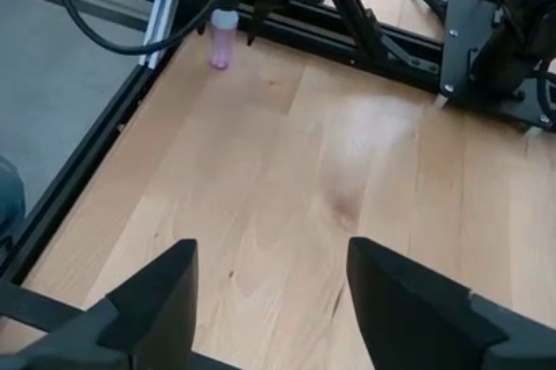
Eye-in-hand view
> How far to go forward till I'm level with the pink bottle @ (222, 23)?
Roughly 381 mm ahead of the tips.
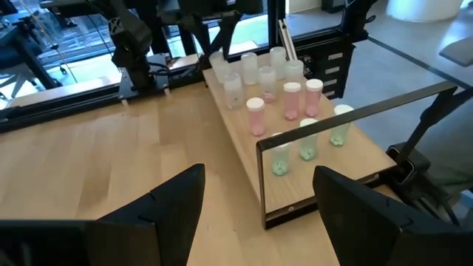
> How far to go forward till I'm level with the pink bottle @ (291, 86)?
Roughly 289 mm ahead of the tips.
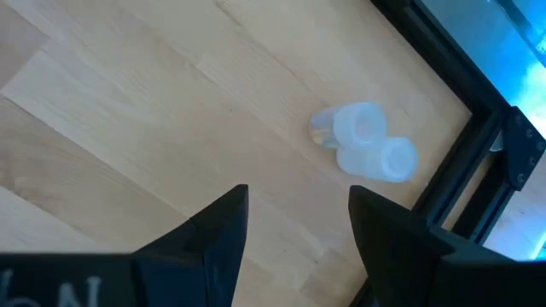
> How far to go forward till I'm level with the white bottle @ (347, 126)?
Roughly 88 mm ahead of the tips.
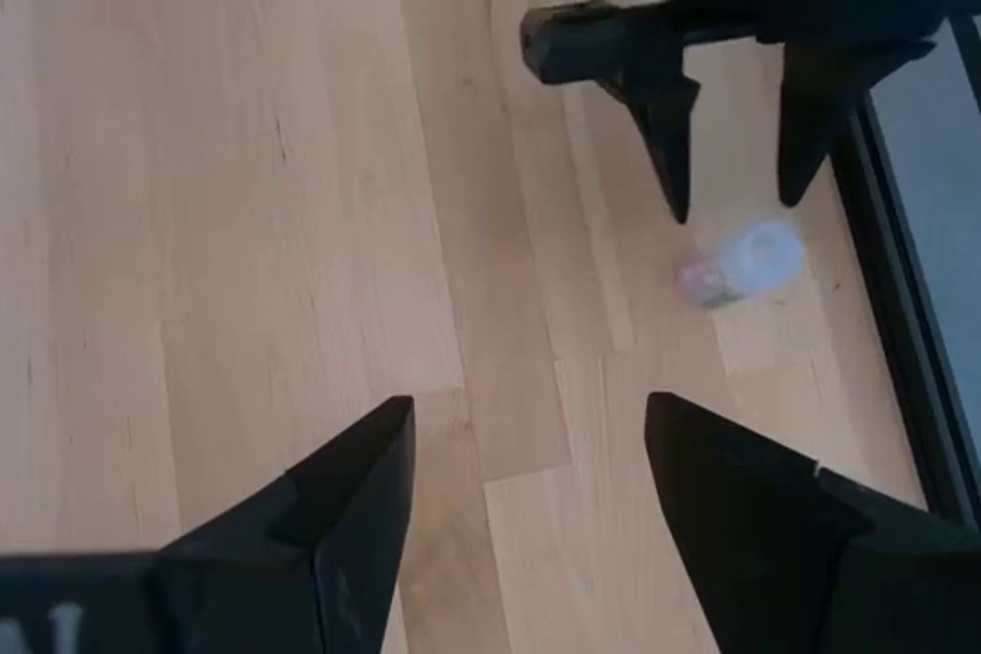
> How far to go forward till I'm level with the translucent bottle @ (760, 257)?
Roughly 180 mm ahead of the tips.
